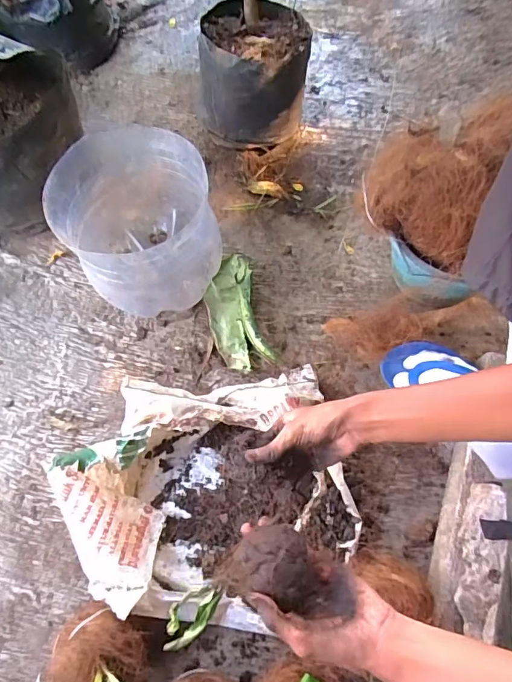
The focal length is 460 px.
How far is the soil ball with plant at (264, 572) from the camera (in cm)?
45.9
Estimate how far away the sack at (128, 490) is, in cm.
69.1
